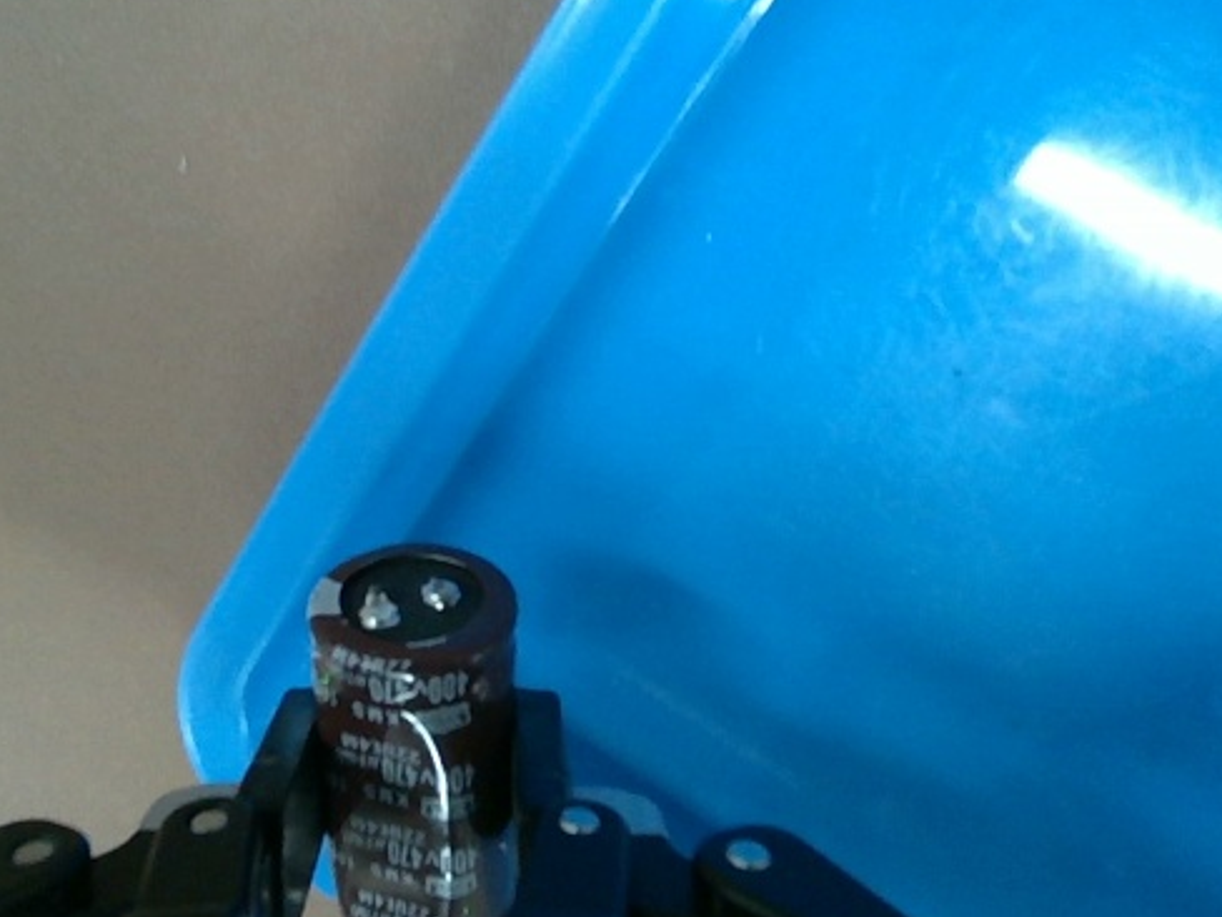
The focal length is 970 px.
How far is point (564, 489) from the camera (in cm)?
18.7
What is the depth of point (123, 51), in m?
0.187
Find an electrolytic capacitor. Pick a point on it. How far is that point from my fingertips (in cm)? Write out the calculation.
Where the fingertips would meet: at (417, 781), depth ≈ 16.4 cm
Electrolytic capacitor: at (414, 755), depth ≈ 13.5 cm
Ahead = object depth - fingertip depth = 13.5 - 16.4 = -2.9 cm
Right of the fingertips ≈ 0.1 cm
Down from the fingertips ≈ -1.5 cm
Distance = √(ahead² + right² + down²) = √((-2.9)² + 0.1² + (-1.5)²) = 3.3 cm
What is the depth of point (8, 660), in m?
0.237
